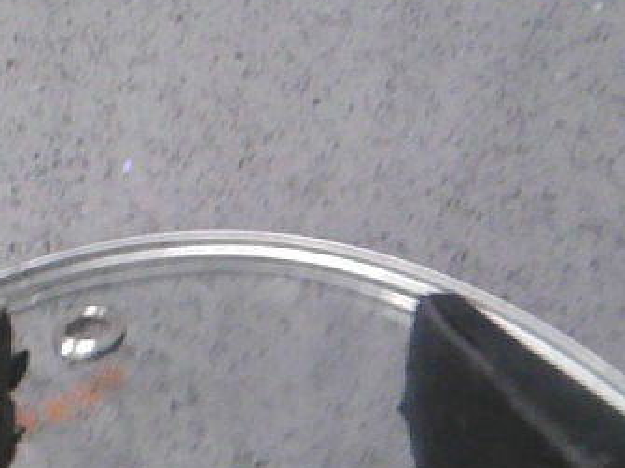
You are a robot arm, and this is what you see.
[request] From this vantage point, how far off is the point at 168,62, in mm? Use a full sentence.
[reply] The distance from the camera to the point at 168,62 is 307 mm.
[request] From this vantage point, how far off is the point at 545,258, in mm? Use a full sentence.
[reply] The distance from the camera to the point at 545,258 is 264 mm.
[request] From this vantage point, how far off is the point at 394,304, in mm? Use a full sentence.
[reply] The distance from the camera to the point at 394,304 is 248 mm.
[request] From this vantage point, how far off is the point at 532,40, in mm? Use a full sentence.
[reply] The distance from the camera to the point at 532,40 is 328 mm.
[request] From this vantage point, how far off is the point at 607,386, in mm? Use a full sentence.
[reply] The distance from the camera to the point at 607,386 is 238 mm.
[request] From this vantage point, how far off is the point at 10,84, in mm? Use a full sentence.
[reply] The distance from the camera to the point at 10,84 is 293 mm.
